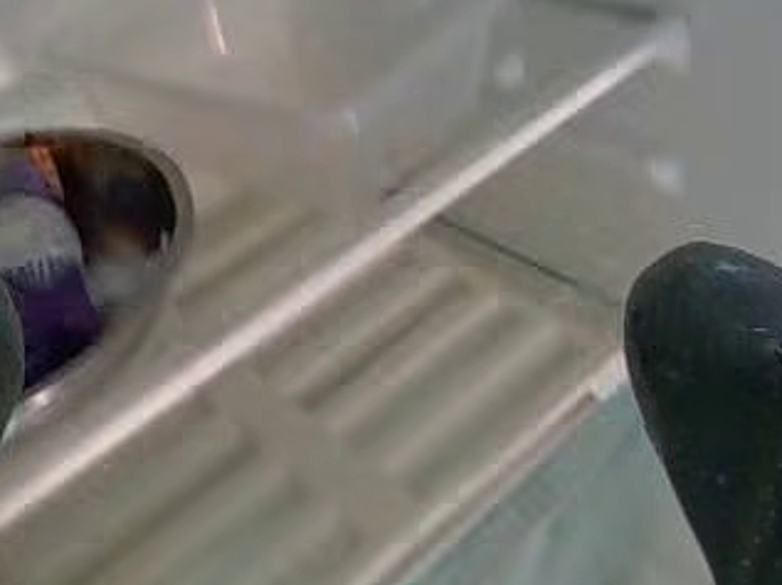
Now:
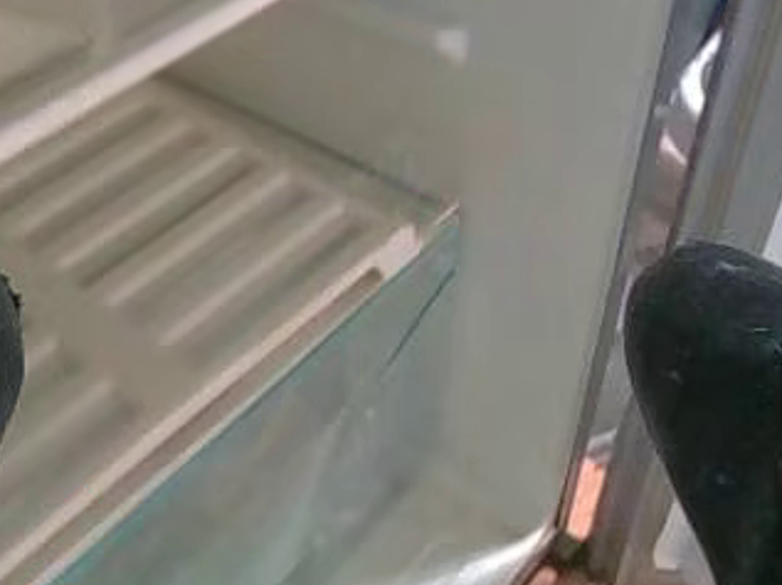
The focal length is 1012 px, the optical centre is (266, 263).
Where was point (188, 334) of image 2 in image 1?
[411, 460]
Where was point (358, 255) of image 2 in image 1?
[575, 379]
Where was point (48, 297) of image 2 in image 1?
[277, 420]
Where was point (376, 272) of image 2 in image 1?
[590, 395]
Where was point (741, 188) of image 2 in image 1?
out of view
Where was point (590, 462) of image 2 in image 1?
out of view
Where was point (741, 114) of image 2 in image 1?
out of view
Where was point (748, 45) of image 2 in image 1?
out of view
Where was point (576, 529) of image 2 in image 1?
out of view
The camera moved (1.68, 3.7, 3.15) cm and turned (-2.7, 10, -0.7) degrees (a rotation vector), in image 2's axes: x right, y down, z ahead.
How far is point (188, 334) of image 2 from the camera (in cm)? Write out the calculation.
Match in image 1: (411, 460)
Lens distortion: small
Corrected for the turn = (411, 460) rotated by (2.7, -10, 0.7) degrees = (231, 410)
Shift in y = 410 - 334 = 76 px
Pixels from centre = 410 - 263 = 147 px
Depth = (focal length * move down - pixels from centre * move ahead) / shift = (1012 * 3.7 - 147 * 3.15) / 76 = (3744.4 - 463.05) / 76 = 3281.35 / 76 = 43.2 cm
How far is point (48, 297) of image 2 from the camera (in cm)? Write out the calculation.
Match in image 1: (277, 420)
Lens distortion: small
Corrected for the turn = (277, 420) rotated by (2.7, -10, 0.7) degrees = (98, 372)
Shift in y = 372 - 297 = 75 px
Pixels from centre = 372 - 263 = 109 px
Depth = (focal length * move down - pixels from centre * move ahead) / shift = (1012 * 3.7 - 109 * 3.15) / 75 = (3744.4 - 343.35) / 75 = 3401.05 / 75 = 45.3 cm
